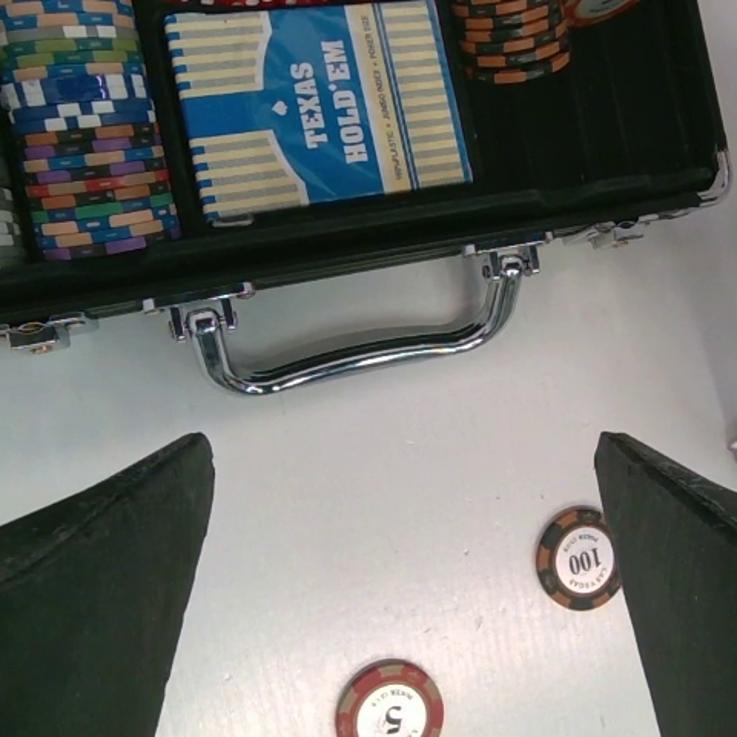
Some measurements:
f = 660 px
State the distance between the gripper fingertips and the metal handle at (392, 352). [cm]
9.1 cm from the fingertips.
